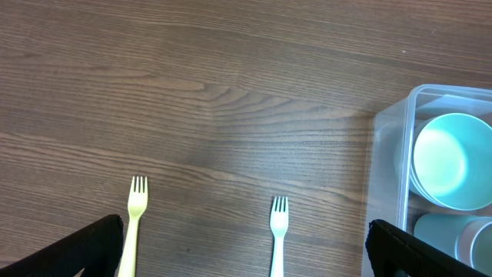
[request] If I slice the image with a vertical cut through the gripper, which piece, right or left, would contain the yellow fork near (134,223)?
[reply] Left.
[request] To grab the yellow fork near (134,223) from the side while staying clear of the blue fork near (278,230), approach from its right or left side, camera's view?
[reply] Left.
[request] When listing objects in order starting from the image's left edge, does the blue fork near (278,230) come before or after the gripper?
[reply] After.
